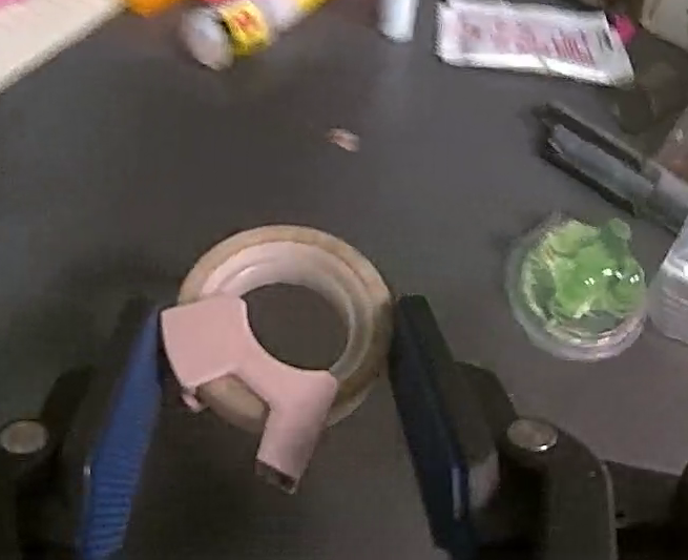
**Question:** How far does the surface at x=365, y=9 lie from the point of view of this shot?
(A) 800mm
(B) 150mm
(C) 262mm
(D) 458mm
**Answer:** C

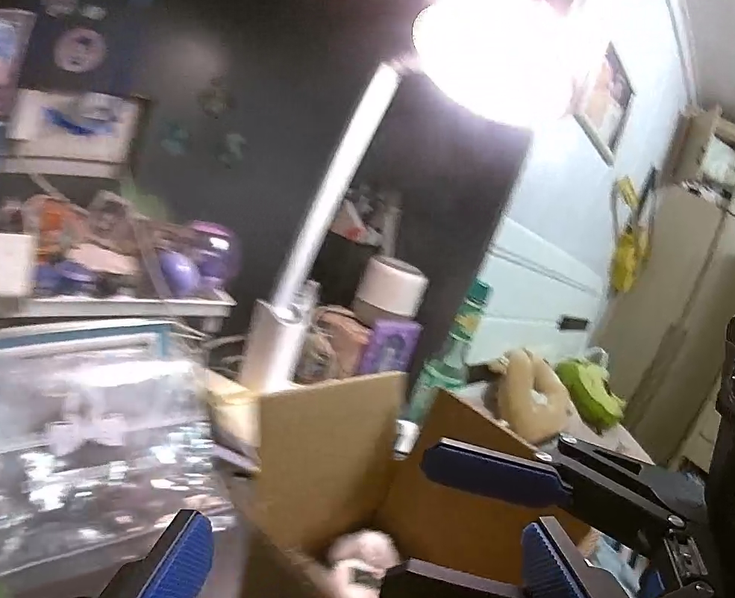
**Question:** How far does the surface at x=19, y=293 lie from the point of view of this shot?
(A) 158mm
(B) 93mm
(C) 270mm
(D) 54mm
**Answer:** C

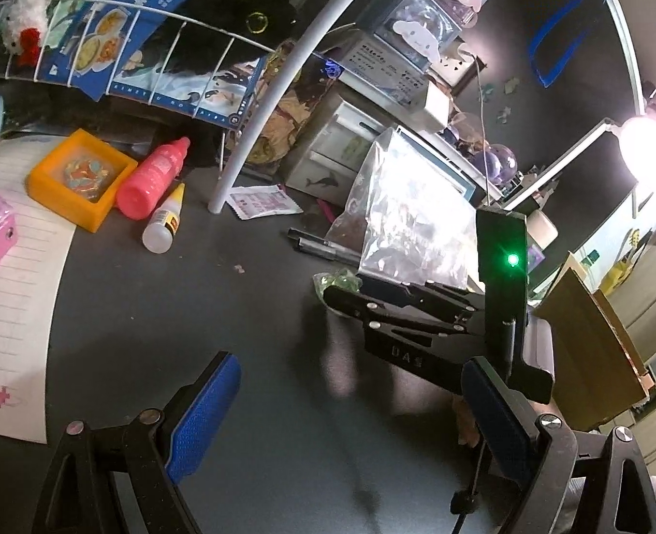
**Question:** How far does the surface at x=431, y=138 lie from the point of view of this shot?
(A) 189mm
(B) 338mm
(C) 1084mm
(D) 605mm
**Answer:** B

